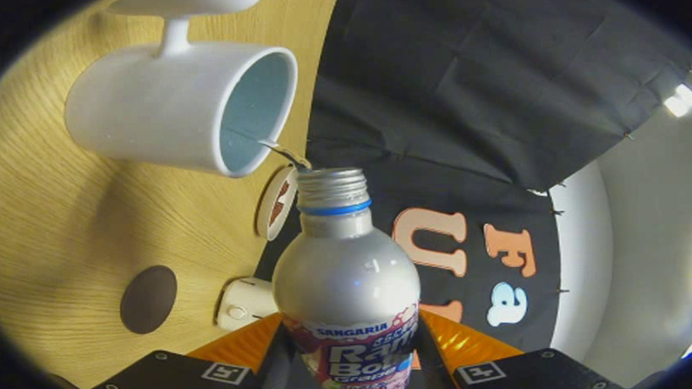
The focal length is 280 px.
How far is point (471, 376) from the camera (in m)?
0.07
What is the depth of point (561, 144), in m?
0.79
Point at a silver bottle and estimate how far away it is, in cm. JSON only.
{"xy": [345, 276], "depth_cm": 9.5}
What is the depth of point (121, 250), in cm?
15.5
